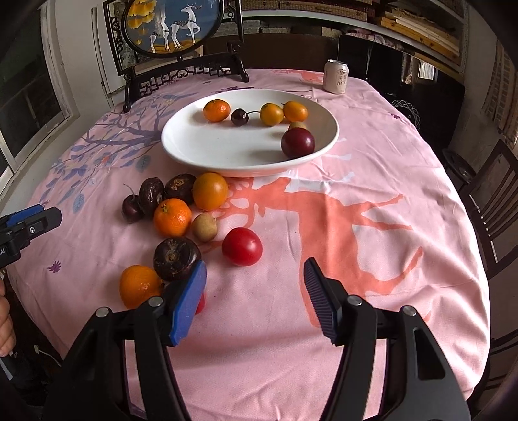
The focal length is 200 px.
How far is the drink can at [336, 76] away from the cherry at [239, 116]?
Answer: 0.319 m
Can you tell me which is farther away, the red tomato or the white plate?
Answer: the white plate
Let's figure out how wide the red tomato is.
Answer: 0.033 m
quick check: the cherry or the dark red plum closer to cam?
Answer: the dark red plum
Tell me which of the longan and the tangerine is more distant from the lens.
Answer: the tangerine
